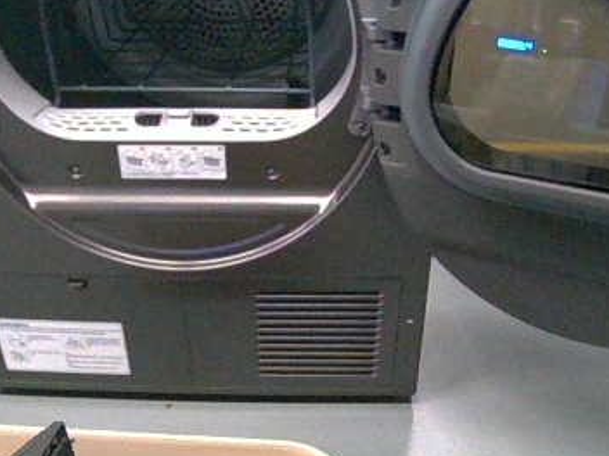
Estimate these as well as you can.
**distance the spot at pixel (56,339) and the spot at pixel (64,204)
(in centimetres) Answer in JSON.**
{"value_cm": 19.2}

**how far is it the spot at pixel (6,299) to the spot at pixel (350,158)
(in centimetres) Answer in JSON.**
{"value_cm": 45.3}

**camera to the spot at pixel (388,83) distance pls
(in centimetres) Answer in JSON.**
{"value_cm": 62.5}

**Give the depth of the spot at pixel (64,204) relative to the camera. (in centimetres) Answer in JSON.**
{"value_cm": 77.1}

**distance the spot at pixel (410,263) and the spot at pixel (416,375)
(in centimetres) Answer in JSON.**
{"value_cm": 17.0}

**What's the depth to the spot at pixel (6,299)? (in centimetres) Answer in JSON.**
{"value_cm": 82.9}

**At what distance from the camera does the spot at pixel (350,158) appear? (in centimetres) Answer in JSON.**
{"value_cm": 74.3}

